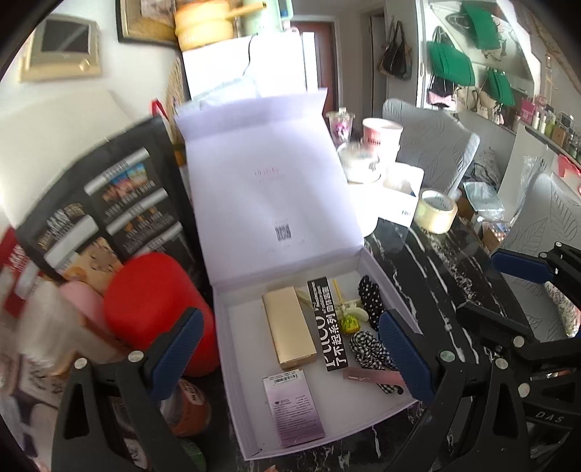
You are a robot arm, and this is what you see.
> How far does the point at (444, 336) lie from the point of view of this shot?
Approximately 249 millimeters.
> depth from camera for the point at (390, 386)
Approximately 203 millimeters.
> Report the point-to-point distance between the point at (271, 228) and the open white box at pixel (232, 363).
Approximately 183 millimeters.
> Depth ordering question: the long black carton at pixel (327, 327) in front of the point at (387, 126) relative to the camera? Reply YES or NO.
YES.
